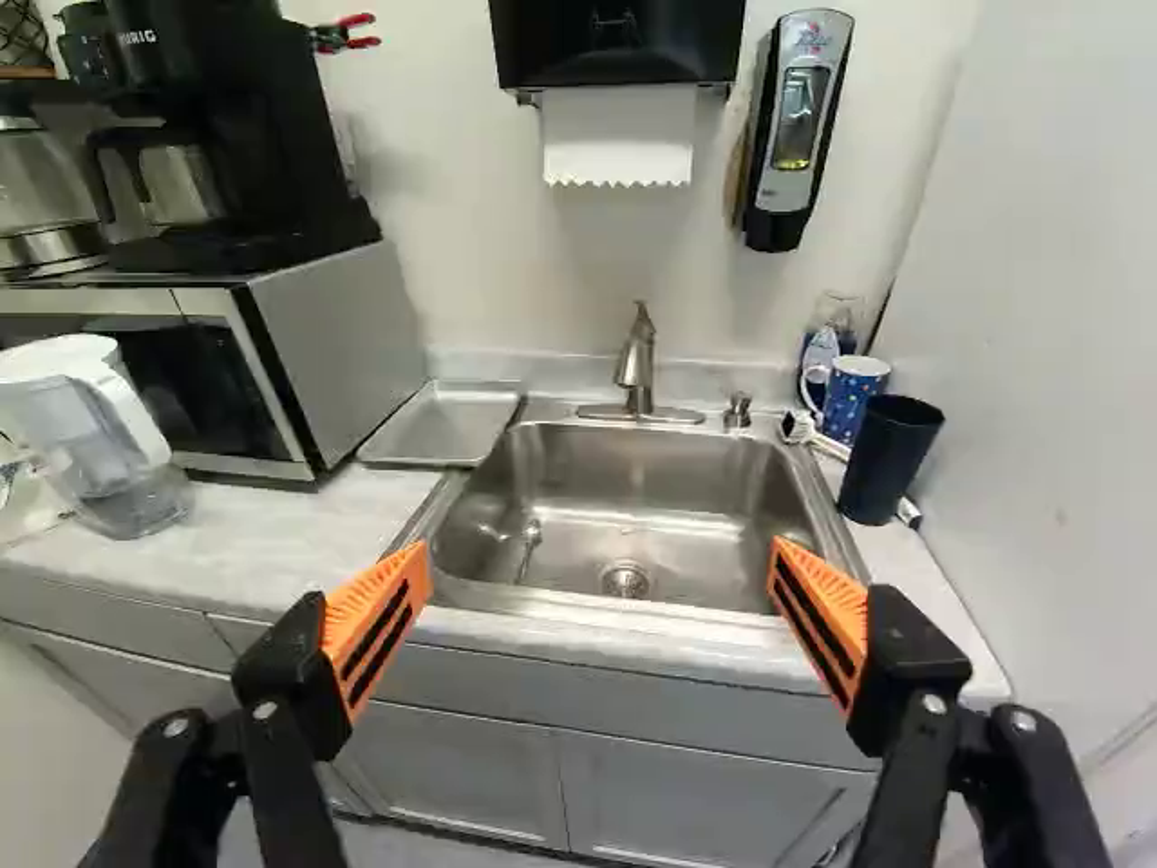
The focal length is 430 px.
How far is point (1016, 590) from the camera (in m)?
0.426
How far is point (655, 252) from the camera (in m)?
0.809
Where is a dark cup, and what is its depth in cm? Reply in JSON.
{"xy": [892, 462], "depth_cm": 54.3}
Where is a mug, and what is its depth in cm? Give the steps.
Location: (852, 395)
Opposite edges: (820, 424), (854, 356)
Size in the image = sqrt((854 - 820)^2 + (424 - 356)^2) = 76 px
Actual size ≈ 12.7 cm
Distance from the camera = focal length * actual size / size in the image = 430 * 12.7 / 76 = 71.9 cm
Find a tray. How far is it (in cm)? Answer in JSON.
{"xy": [442, 425], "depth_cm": 84.4}
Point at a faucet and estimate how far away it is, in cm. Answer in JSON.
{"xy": [639, 366], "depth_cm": 62.6}
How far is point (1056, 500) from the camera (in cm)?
38.9
